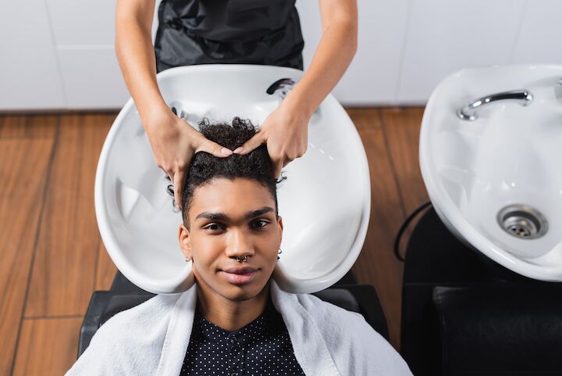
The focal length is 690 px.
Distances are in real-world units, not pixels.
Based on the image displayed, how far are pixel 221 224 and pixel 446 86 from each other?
26.7 inches

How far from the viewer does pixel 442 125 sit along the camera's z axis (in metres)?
1.51

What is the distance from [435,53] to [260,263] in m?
1.49

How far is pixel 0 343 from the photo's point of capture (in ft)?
6.37

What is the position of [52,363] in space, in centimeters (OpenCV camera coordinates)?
(-63, 48, 191)

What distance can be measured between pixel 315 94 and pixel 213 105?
33cm

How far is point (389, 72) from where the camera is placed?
2457mm

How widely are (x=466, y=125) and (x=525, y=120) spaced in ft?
0.45

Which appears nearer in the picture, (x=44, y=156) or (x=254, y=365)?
(x=254, y=365)

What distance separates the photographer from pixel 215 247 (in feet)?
3.76

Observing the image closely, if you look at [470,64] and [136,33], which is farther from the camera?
[470,64]

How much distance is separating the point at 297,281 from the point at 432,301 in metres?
0.33

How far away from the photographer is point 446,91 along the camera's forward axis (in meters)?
1.54

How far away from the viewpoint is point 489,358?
1348mm

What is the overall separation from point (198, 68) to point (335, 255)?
0.54m

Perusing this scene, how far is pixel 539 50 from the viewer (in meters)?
2.39

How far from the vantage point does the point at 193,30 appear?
5.13ft

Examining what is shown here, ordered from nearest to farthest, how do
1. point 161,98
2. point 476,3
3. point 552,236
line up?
point 161,98 → point 552,236 → point 476,3

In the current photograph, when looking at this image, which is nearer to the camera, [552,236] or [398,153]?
[552,236]

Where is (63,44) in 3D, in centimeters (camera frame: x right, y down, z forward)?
(-72, -48, 230)

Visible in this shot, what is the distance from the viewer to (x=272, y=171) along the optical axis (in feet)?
3.94

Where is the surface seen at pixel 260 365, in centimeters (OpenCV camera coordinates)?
(-4, 32, 127)

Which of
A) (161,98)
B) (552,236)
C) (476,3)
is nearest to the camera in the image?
(161,98)
